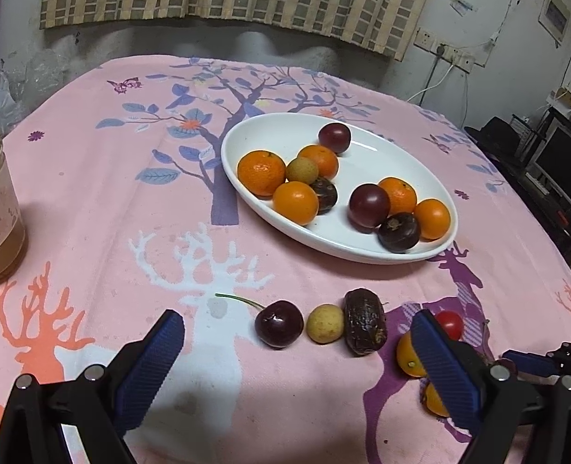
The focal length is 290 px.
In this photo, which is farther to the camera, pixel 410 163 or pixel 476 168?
pixel 476 168

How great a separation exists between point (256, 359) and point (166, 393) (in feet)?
0.192

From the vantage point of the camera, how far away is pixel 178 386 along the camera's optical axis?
136mm

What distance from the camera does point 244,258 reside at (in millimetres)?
212

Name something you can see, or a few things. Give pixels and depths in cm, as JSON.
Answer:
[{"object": "dark wrinkled fruit", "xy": [365, 322], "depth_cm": 16.1}, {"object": "dark cherry", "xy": [278, 323], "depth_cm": 16.1}, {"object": "small yellow fruit", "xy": [324, 323], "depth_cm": 17.0}, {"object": "white oval plate", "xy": [389, 147], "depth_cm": 36.6}]

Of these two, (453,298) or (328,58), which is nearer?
(453,298)

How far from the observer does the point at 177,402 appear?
129 mm

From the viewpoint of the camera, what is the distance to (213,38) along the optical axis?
0.857 m

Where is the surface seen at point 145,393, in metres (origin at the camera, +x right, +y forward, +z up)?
(-0.045, 0.072, -0.050)

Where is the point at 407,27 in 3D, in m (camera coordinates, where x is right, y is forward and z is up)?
(0.426, 0.762, 0.736)

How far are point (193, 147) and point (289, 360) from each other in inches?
9.65

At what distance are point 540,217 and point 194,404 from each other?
1.202m

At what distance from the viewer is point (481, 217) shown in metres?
0.350

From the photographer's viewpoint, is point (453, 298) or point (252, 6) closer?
point (453, 298)

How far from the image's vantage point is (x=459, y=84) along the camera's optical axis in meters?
1.032

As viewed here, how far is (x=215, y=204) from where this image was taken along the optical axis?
246 millimetres

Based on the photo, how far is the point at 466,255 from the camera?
11.02 inches

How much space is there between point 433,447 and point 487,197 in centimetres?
41.7
